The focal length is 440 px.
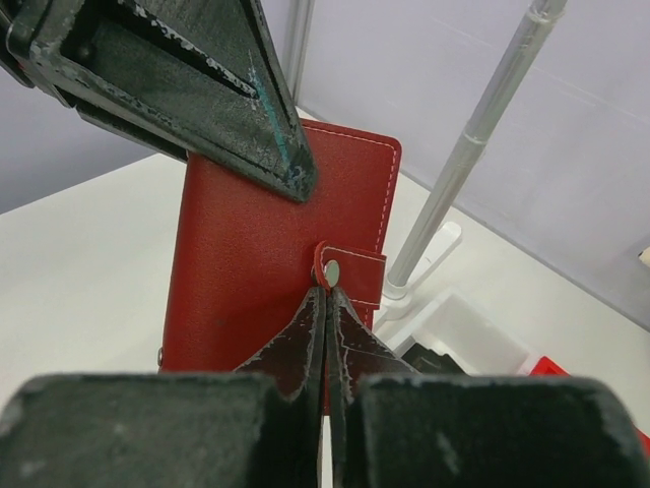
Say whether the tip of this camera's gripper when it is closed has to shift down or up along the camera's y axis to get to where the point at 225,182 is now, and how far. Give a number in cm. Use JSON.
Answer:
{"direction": "up", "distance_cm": 3.7}

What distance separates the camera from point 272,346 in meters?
0.094

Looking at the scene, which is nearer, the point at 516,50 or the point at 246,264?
the point at 246,264

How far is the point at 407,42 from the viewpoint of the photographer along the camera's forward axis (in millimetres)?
680

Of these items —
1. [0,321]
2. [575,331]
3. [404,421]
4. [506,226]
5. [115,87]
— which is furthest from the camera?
[506,226]

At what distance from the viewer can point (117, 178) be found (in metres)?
0.619

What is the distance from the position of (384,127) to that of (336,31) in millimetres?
182

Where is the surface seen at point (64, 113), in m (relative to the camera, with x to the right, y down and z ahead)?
(-0.336, -0.168, 0.567)

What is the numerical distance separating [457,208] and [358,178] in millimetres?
637

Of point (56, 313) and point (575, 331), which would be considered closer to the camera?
point (56, 313)

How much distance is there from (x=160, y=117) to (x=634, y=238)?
676 mm

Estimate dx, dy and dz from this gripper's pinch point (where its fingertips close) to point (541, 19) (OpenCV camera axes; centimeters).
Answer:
(14.7, -16.9, 14.5)

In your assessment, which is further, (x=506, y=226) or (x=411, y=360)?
(x=506, y=226)

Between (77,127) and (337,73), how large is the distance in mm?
433

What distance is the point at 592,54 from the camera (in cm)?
53.9

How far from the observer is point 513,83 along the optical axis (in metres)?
0.329

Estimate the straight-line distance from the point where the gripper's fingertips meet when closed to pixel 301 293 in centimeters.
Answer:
0.9

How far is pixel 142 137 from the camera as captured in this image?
0.483ft

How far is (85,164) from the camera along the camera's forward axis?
0.631m

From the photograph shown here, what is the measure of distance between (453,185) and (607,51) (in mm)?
317

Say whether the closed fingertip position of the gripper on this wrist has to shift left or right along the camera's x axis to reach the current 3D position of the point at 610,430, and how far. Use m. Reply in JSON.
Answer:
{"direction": "right", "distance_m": 0.020}

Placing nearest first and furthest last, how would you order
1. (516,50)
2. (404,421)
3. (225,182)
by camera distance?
(404,421), (225,182), (516,50)

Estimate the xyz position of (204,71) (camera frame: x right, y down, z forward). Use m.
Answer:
(-0.034, -0.049, 0.126)

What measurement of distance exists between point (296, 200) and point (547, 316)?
0.565m

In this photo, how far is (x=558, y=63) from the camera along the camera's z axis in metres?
0.566

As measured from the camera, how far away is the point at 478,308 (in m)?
0.484

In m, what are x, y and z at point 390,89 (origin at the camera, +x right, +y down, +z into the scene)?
(0.110, -0.258, 0.736)
